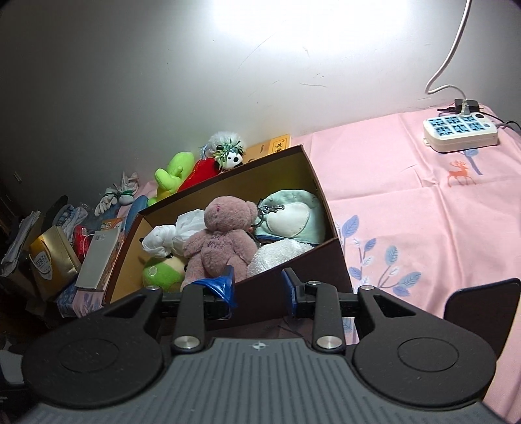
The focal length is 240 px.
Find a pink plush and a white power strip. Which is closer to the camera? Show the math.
Pink plush: pixel (225, 243), depth: about 30.6 cm
White power strip: pixel (451, 133), depth: about 34.3 cm
Depths: 30.6 < 34.3
Answer: pink plush
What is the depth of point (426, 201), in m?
0.31
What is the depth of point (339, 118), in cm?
57.2
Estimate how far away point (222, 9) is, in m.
0.42
